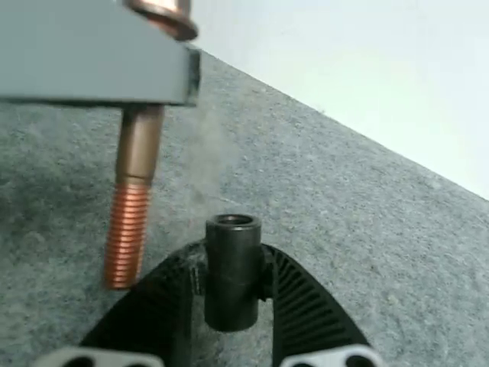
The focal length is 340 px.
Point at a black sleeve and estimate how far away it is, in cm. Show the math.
Position in the image: (233, 269)
Edges: (231, 331), (235, 214)
Span in the image = sqrt((235 - 231)^2 + (331 - 214)^2) = 117 px
Physical span: about 3.9 cm
Depth = focal length * physical span / span in the image = 340 * 3.9 / 117 = 11.3 cm
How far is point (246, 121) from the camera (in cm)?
36.6
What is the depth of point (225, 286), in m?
0.111
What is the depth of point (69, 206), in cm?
21.5
